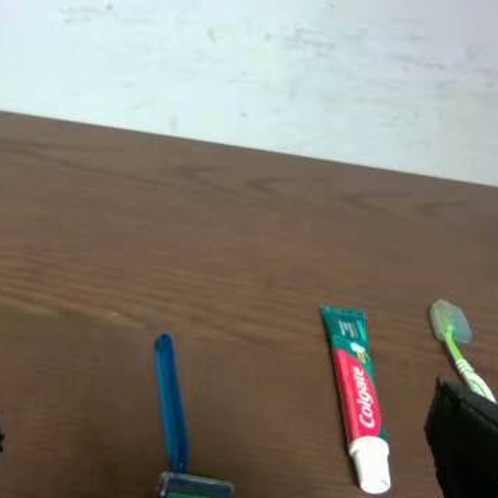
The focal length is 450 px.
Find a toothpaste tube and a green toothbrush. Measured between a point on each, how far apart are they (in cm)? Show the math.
Toothpaste tube: pixel (345, 320), depth: about 34.0 cm
Green toothbrush: pixel (453, 329), depth: about 34.7 cm
Difference in the image plane: about 8.7 cm
Depth difference = 34.7 - 34.0 = 0.7 cm
Total distance = sqrt(difference in the image plane^2 + depth difference^2) = sqrt(8.7^2 + 0.7^2) = 8.7 cm
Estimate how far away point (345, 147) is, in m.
0.59
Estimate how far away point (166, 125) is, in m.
0.59
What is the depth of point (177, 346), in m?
0.31
